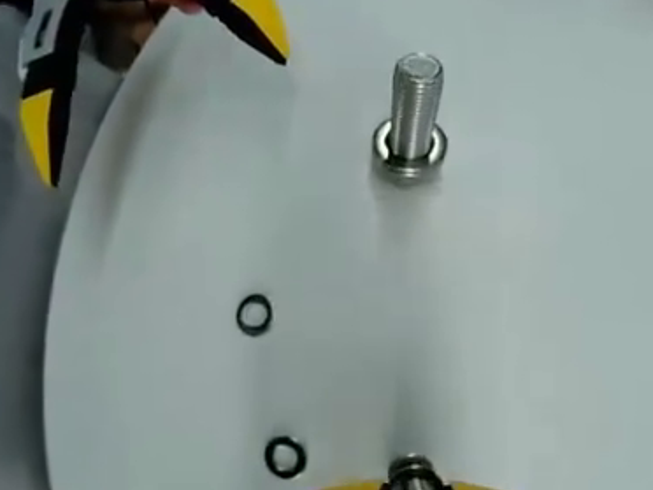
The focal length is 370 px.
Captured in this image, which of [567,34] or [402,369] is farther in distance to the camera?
[567,34]

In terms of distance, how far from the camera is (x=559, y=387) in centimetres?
13.5

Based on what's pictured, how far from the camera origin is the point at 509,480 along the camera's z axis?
12.3cm

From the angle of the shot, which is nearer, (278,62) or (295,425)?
(295,425)

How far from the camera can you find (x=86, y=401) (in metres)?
0.167

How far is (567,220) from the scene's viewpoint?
167mm

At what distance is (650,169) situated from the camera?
0.571 feet

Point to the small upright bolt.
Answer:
[415, 478]

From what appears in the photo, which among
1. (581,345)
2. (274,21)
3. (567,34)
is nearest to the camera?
(581,345)

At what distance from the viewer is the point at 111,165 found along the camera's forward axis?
8.97 inches

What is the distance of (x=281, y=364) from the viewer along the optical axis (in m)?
0.159

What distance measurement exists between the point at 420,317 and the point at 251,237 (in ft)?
0.298

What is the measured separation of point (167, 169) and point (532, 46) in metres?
0.267

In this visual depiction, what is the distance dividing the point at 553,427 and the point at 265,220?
171 mm

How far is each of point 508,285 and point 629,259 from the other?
0.079m

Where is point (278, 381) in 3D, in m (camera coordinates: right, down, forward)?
(-0.023, 0.059, 0.156)

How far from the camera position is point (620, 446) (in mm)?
117

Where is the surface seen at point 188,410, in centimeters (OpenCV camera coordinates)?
(-6.9, 7.4, 15.7)
